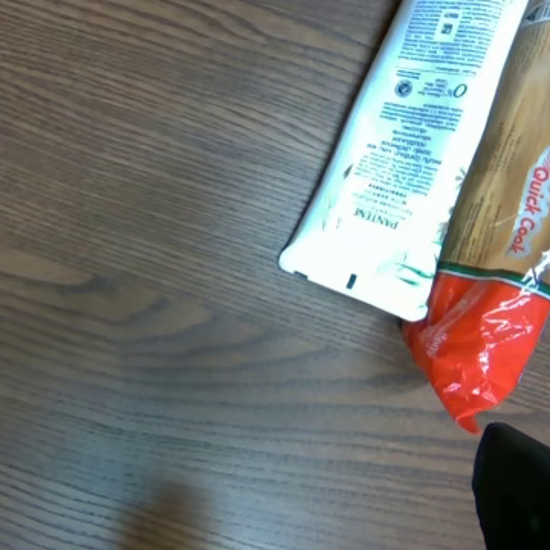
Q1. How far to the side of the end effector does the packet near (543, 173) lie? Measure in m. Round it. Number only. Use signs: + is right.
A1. +0.14

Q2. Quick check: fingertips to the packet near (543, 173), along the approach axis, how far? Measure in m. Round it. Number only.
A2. 0.14

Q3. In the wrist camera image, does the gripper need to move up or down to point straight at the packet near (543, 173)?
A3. up

